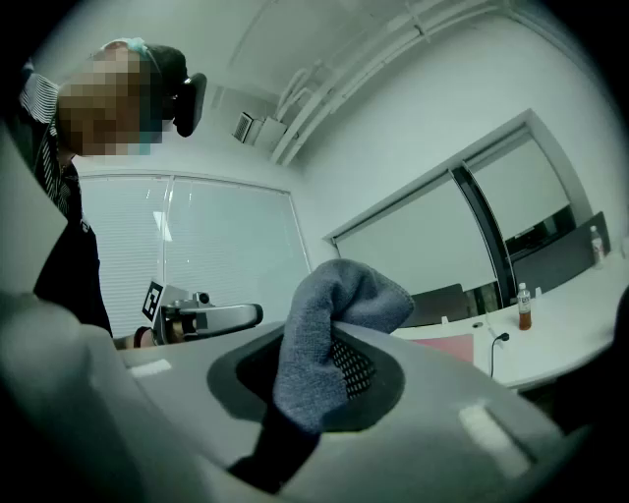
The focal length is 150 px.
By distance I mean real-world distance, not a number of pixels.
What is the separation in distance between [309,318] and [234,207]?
4.247ft

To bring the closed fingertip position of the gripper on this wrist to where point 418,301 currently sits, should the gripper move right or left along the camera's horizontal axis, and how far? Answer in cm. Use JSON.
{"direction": "right", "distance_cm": 72.4}

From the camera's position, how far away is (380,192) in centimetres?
107.5

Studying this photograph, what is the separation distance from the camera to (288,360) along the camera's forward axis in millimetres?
75

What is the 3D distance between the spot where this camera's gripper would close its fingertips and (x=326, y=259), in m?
1.426

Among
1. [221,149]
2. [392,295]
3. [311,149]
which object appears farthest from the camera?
[311,149]

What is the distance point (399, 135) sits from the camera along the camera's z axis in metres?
0.894

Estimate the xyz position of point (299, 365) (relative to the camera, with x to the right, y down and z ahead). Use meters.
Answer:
(-0.008, 0.068, 0.073)

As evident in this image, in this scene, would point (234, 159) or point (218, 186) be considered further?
point (234, 159)

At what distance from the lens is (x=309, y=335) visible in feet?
0.274

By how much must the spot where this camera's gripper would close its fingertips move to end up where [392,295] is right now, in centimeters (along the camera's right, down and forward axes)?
(7.0, -1.6, 0.1)

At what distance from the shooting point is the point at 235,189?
1190 millimetres

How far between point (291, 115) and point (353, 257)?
192.1 centimetres

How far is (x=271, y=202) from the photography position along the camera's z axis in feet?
4.553

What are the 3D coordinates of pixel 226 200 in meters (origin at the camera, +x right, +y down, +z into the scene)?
(-0.728, -0.402, 1.106)

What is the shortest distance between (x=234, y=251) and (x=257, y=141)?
1398mm

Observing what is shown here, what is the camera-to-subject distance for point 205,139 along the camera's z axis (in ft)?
3.748

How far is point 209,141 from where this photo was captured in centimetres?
116.5

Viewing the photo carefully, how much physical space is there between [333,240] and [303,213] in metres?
0.453

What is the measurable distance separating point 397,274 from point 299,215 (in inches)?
43.40

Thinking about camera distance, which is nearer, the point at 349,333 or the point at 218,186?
the point at 349,333

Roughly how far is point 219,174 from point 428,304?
196.3 centimetres

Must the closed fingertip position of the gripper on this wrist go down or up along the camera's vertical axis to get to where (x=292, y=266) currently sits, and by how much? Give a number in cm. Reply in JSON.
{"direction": "down", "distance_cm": 10.4}

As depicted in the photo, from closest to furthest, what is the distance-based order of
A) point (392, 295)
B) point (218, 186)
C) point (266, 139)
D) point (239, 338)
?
point (239, 338) → point (392, 295) → point (218, 186) → point (266, 139)

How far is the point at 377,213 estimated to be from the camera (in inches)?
49.35

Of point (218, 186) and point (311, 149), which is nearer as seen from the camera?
point (218, 186)

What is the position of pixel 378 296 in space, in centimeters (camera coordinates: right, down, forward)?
(5.2, 3.8, 11.0)
